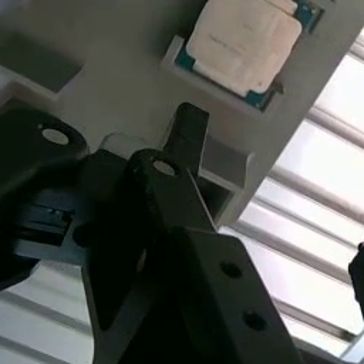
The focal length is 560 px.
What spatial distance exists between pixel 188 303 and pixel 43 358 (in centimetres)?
34.3

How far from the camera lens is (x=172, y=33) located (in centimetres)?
27.6

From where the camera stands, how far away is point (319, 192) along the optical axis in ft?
1.016

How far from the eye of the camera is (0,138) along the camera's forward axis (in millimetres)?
102

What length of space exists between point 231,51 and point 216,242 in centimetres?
18.3

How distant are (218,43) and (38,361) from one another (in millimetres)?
259

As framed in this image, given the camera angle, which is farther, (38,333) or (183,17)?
(38,333)

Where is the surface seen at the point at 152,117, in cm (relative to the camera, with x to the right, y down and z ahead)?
(-1.4, -3.3, 29.7)

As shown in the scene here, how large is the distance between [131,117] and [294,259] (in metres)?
0.127

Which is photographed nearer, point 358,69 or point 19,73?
point 19,73

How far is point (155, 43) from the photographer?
0.916 feet

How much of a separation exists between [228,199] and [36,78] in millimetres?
102

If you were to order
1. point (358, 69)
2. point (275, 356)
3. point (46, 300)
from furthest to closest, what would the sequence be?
point (46, 300)
point (358, 69)
point (275, 356)

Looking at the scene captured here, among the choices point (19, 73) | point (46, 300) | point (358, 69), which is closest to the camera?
point (19, 73)

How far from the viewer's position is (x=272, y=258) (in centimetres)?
33.2

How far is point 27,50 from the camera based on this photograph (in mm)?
287

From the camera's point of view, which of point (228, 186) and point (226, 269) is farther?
point (228, 186)

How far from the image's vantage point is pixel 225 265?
0.287 feet

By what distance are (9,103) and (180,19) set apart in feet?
0.316

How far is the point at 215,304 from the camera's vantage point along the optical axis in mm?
77

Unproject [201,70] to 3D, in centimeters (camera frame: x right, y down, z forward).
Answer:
(1.0, -5.2, 26.7)

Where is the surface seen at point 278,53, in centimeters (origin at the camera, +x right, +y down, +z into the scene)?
(4.4, -5.9, 25.7)

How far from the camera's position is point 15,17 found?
284 mm
